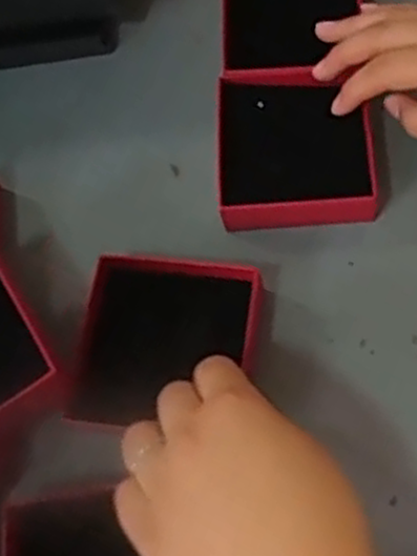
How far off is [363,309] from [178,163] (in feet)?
0.48

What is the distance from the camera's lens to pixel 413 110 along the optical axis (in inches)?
16.71

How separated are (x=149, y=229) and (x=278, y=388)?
4.71 inches

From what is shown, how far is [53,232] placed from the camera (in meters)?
0.50

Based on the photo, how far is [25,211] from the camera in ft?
1.66

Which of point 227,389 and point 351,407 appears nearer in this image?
point 227,389

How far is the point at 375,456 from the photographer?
0.42 meters

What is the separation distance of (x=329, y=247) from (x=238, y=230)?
5.3cm

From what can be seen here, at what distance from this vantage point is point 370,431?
429 mm

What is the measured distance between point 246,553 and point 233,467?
0.03 m

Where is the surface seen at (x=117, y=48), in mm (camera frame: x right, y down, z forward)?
(-61, -151, 532)

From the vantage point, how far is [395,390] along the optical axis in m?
0.43

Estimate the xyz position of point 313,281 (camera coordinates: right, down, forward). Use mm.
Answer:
(59, 2, 461)

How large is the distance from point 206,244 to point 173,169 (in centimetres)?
5.6

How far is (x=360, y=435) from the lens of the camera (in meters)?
0.43

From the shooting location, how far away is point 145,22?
1.777ft

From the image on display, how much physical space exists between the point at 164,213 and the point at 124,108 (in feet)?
0.28

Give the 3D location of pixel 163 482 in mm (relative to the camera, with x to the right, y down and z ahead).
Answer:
(-16, 79, 343)

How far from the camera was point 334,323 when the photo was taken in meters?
0.45
